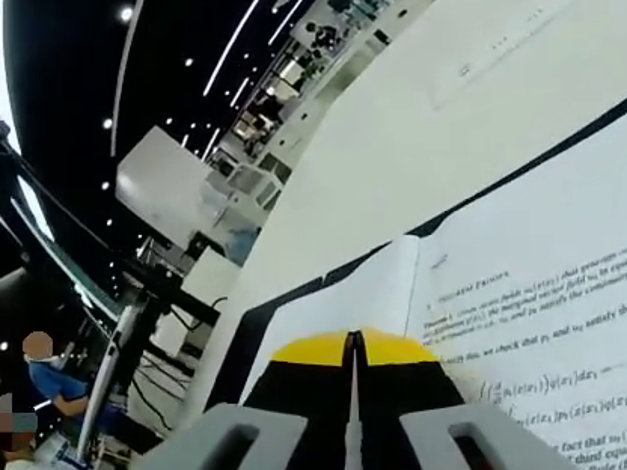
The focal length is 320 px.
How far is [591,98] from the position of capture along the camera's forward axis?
0.323 ft

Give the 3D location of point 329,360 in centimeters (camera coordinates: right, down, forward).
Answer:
(0.4, 3.7, 8.9)

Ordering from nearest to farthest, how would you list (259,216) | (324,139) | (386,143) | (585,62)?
(585,62), (386,143), (324,139), (259,216)

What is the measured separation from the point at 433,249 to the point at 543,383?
0.090 meters

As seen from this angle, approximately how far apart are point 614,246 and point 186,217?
4.418 meters

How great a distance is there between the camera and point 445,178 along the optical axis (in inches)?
7.39

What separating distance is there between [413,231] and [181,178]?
14.877 feet

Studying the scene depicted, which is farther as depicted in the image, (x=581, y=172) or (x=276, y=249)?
(x=276, y=249)

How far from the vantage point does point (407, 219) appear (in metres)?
0.201

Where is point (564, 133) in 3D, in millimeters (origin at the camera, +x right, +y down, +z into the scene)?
(117, -44, 109)

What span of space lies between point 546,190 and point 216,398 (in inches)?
14.14

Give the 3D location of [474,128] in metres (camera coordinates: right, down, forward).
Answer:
(0.108, -0.070, 0.186)

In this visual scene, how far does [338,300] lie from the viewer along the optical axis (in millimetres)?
207

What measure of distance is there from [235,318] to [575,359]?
0.433 metres

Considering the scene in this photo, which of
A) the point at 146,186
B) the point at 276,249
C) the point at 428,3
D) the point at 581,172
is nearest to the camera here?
the point at 581,172

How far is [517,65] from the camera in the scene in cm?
17.1

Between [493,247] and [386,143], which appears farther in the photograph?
[386,143]

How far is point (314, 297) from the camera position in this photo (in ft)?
0.813

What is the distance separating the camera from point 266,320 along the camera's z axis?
0.328 meters

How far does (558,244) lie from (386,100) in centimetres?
40.0

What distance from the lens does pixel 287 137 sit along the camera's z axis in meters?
2.622

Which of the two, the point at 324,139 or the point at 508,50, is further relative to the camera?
the point at 324,139

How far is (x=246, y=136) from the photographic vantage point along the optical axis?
498.0 centimetres
